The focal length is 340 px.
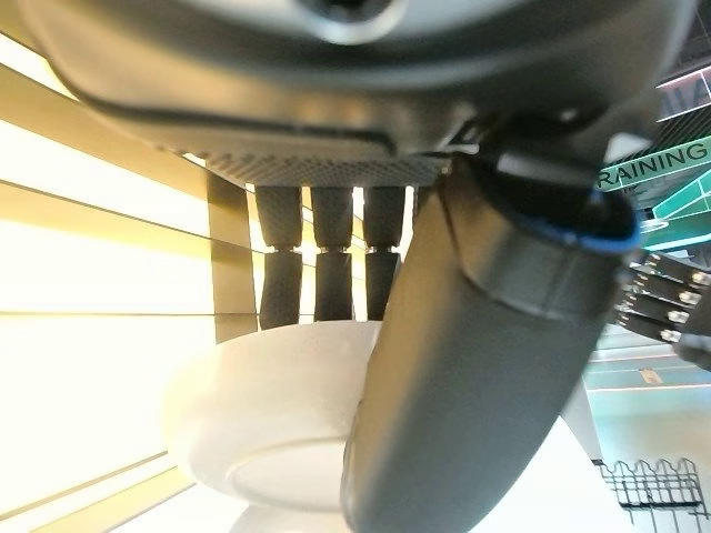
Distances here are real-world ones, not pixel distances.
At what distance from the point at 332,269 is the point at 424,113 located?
3.69 inches

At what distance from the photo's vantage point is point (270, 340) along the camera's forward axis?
95 mm

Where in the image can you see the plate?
[267,423]

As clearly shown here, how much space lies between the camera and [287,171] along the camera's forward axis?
0.078 m

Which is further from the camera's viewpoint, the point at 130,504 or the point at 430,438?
the point at 130,504

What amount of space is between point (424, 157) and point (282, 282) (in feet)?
0.271

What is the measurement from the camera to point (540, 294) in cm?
4.8

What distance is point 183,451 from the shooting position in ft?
0.349

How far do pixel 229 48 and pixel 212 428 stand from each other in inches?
3.72

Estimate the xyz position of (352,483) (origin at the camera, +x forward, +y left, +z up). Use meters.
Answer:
(0.082, 0.004, -0.048)

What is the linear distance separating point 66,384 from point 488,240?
0.634 m

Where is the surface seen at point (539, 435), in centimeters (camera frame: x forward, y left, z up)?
(6.1, -3.1, -2.7)

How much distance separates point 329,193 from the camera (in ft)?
0.396

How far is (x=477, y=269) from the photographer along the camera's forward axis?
0.049 metres

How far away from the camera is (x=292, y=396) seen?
0.299ft

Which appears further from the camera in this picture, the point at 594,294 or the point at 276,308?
the point at 276,308

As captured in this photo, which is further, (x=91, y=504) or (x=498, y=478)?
(x=91, y=504)

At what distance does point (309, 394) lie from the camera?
0.090 metres
